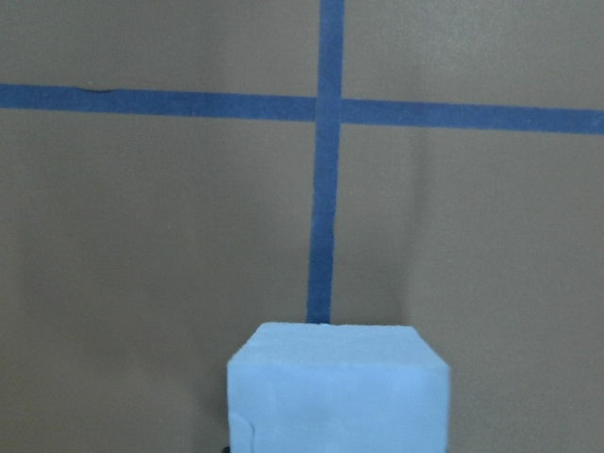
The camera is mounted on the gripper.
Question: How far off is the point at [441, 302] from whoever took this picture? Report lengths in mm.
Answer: 182 millimetres.

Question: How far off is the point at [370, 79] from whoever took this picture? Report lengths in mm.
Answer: 179 millimetres.

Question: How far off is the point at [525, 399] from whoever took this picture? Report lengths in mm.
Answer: 183 millimetres.

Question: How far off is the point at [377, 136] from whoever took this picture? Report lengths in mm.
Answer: 180 millimetres.

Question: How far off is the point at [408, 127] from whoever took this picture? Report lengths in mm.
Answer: 180 millimetres.

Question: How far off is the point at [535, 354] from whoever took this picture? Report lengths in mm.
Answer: 182 millimetres.

